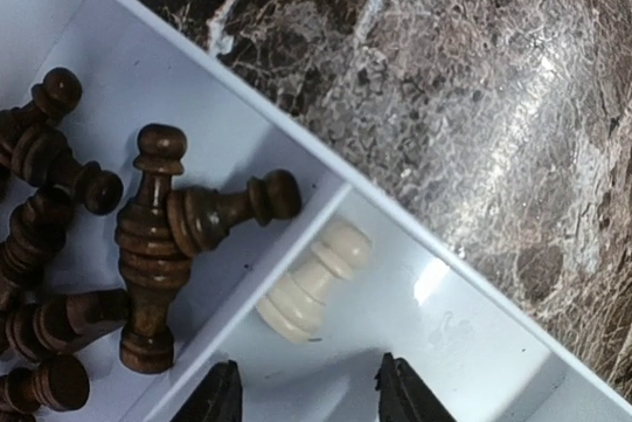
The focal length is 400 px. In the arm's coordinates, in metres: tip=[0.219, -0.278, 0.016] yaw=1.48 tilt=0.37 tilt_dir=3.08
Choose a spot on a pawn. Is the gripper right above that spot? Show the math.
Pawn: at (293, 305)
Spot straight below the gripper: (310, 374)
Offset right in the image ≈ -0.003 m
Offset up in the image ≈ 0.024 m
Image right, in the arm's axes = (cos(yaw), sin(yaw)) = (cos(1.48), sin(1.48)) = (0.091, 0.996)
Image up, in the arm's axes = (-sin(yaw), cos(yaw)) = (-0.996, 0.091)
Move = offset right * image right + offset up * image up = -0.003 * (0.091, 0.996) + 0.024 * (-0.996, 0.091) = (-0.024, -0.001) m
Target = tip + move = (0.219, -0.278) + (-0.024, -0.001) = (0.195, -0.279) m
Distance to move = sqrt((-0.024)^2 + (-0.001)^2) = 0.024 m
Lined up (within 0.02 m)? 0.024 >= 0.02, so no
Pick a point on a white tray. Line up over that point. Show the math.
White tray: at (23, 9)
Spot straight below the gripper: (310, 374)
Offset right in the image ≈ -0.079 m
Offset up in the image ≈ 0.099 m
Image right, in the arm's axes = (cos(yaw), sin(yaw)) = (cos(1.48), sin(1.48)) = (0.091, 0.996)
Image up, in the arm's axes = (-sin(yaw), cos(yaw)) = (-0.996, 0.091)
Move = offset right * image right + offset up * image up = -0.079 * (0.091, 0.996) + 0.099 * (-0.996, 0.091) = (-0.106, -0.070) m
Target = tip + move = (0.219, -0.278) + (-0.106, -0.070) = (0.113, -0.348) m
Distance to move = sqrt((-0.106)^2 + (-0.070)^2) = 0.127 m
Lined up before moving (within 0.02 m)? 0.127 >= 0.02, so no
